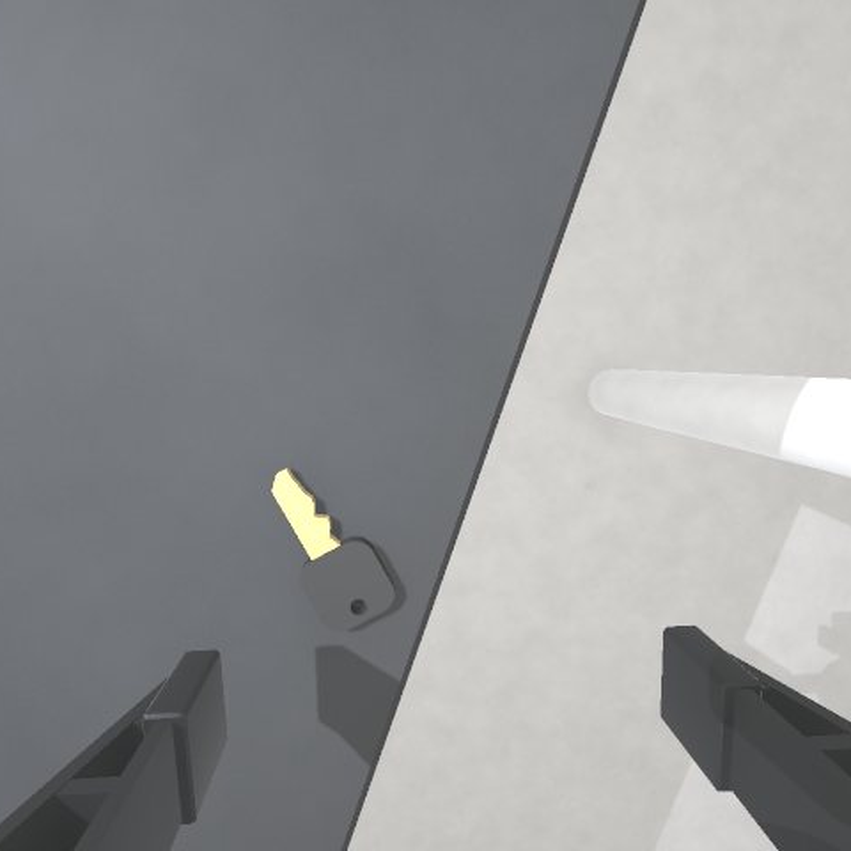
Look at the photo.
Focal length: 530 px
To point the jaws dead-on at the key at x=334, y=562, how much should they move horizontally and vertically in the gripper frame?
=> Left by 2.4 cm; up by 1.6 cm
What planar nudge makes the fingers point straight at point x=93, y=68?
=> Left by 7.4 cm; up by 12.5 cm
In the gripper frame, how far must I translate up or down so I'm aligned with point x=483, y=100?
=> Up by 12.0 cm
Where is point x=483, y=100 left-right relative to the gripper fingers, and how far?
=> Right by 1.0 cm
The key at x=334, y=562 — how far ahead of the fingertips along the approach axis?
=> ~2.3 cm
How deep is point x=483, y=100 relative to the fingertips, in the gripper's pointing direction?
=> ~2.8 cm
